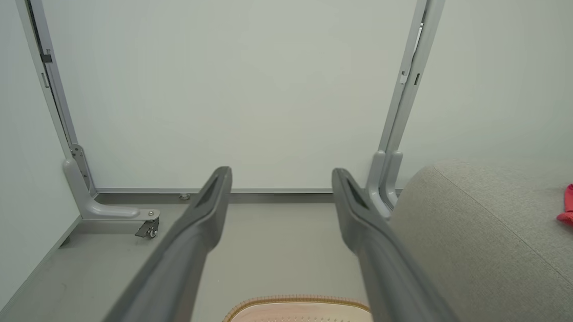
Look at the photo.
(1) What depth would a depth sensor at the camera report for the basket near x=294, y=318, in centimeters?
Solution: Looks like 47.1 cm.
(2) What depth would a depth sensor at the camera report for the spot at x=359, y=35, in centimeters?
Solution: Looks like 69.2 cm.
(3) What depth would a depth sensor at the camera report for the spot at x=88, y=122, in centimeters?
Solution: Looks like 68.2 cm.
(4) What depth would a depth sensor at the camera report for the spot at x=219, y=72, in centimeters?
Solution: Looks like 67.9 cm.
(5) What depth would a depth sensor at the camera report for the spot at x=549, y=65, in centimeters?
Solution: Looks like 81.6 cm.
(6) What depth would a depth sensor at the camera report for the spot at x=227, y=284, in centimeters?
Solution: Looks like 62.8 cm.
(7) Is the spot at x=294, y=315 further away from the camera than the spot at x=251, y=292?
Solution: Nope
